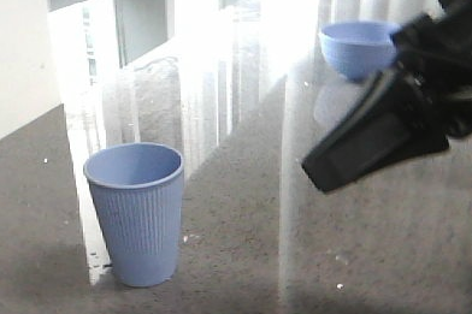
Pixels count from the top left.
**Question:** How wide does the hand have to open to take the pale blue ribbed cup seen at (136,232)? Tell me briefly.
**Answer:** Best guess: 6.9cm.

**Question:** Let me know the length of the pale blue ribbed cup seen at (136,232). Tell me briefly.
**Answer:** Around 12.4cm, longest side.

